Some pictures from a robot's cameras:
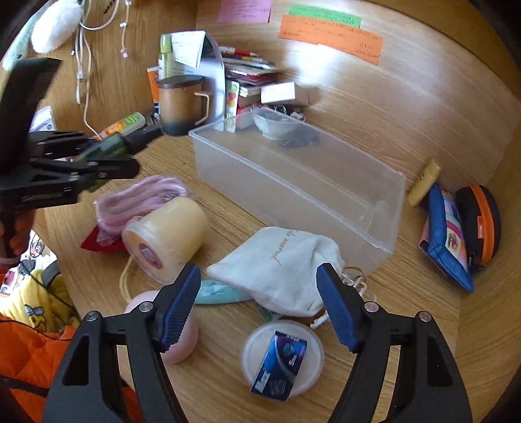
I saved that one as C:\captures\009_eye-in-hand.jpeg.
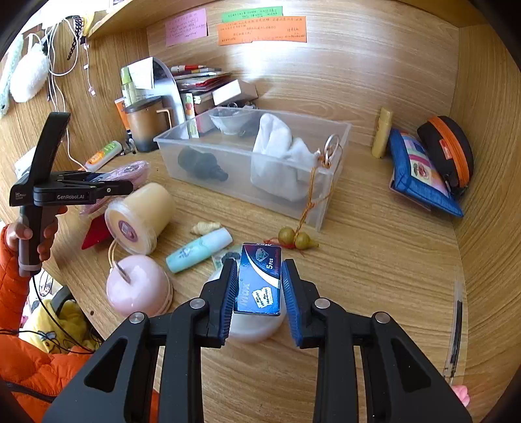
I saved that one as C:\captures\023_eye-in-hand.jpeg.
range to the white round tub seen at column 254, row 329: 12.1 centimeters.
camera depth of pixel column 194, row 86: 33.2 centimeters.
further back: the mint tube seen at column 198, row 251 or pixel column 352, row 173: Pixel column 352, row 173.
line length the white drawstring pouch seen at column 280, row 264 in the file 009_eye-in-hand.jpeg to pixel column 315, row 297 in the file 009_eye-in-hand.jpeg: 3.5 centimeters.
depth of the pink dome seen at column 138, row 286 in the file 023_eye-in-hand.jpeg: 13.4 centimeters.
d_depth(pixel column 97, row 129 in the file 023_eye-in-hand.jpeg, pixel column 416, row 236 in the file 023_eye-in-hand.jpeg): 17.0 centimeters.
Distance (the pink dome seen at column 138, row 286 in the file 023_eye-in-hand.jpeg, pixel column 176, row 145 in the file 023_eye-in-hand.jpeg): 18.7 centimeters.
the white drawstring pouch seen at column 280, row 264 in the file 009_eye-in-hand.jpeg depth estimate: 13.9 centimeters.
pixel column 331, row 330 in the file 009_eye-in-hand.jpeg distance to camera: 16.2 centimeters.
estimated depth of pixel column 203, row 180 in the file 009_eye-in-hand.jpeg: 27.6 centimeters.
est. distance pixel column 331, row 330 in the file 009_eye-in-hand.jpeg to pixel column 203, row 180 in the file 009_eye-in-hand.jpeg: 24.7 centimeters.
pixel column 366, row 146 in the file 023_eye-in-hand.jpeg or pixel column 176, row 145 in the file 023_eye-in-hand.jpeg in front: Pixel column 176, row 145 in the file 023_eye-in-hand.jpeg.
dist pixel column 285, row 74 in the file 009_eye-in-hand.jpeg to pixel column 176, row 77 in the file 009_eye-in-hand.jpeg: 22.8 centimeters.
